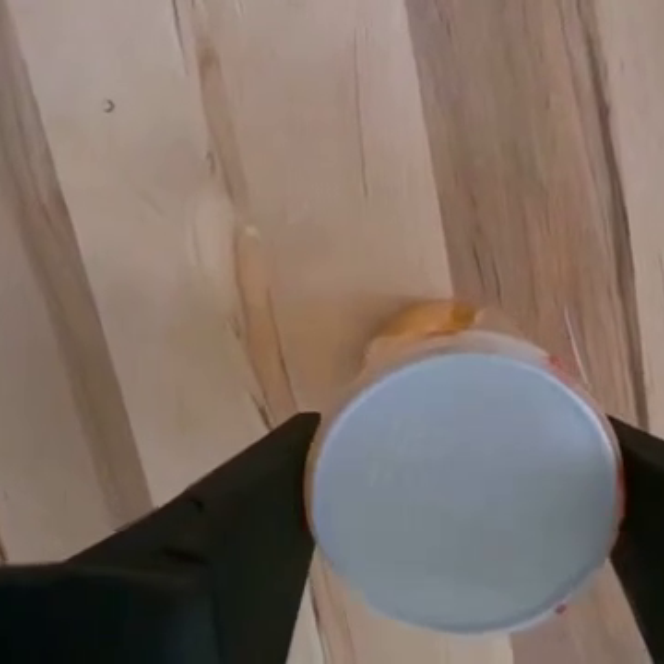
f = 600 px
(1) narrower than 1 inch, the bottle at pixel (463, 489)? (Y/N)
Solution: N.
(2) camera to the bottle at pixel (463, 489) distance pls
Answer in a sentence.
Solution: From the viewpoint of this photo, the bottle at pixel (463, 489) is 3 inches away.
